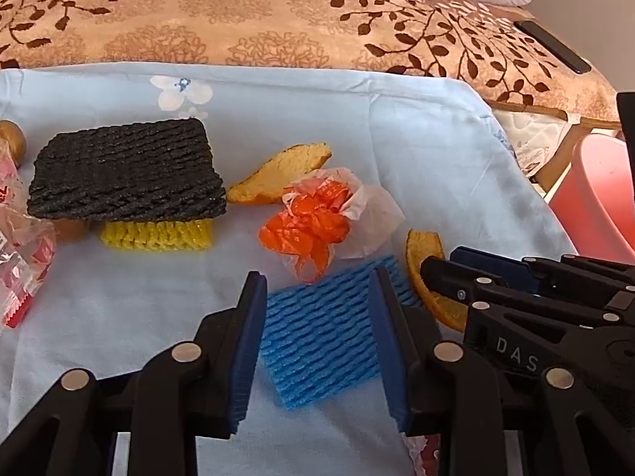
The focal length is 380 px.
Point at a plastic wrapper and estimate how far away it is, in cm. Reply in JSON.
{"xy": [334, 214], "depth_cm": 17.5}
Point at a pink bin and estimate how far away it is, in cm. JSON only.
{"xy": [592, 203], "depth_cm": 23.7}
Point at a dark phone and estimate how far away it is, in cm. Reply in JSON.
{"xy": [530, 28], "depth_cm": 55.7}
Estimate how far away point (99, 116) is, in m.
0.238
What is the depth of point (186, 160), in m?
0.192
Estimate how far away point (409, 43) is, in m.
0.405
